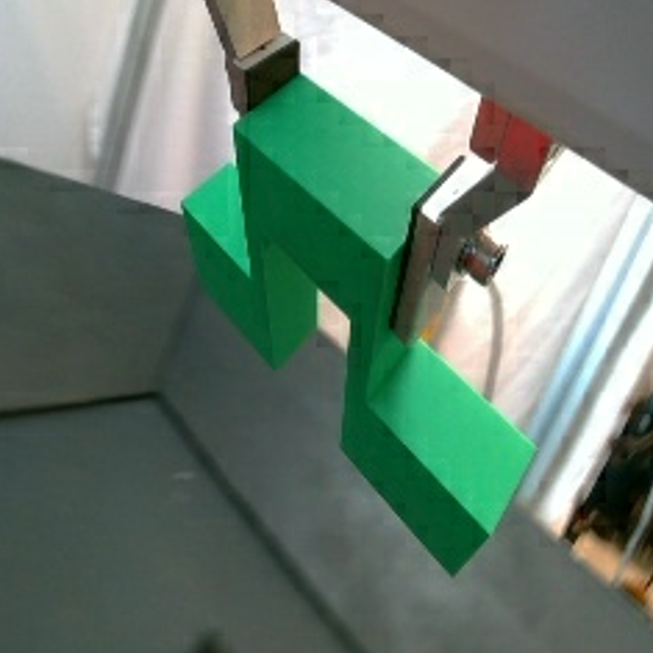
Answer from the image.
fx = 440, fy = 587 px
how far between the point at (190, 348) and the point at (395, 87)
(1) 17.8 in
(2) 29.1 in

1

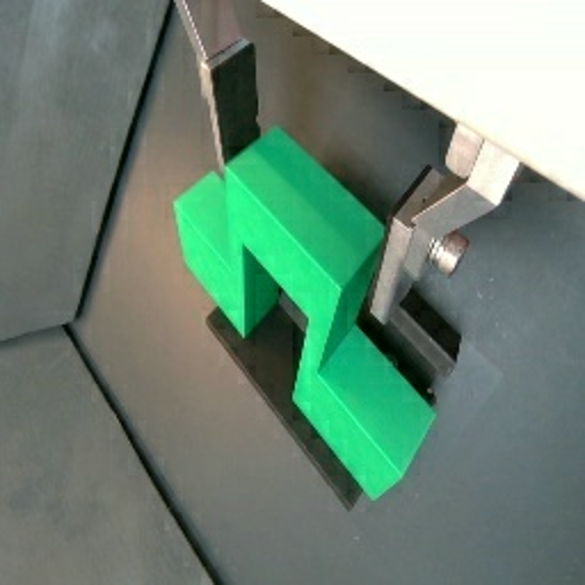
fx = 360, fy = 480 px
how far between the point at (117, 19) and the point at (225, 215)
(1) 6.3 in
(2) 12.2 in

1

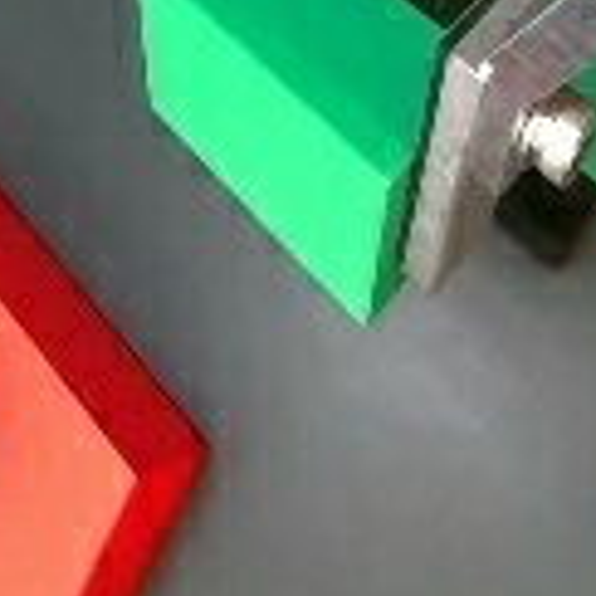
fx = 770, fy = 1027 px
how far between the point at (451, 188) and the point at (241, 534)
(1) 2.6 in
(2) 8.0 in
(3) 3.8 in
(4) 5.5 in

2

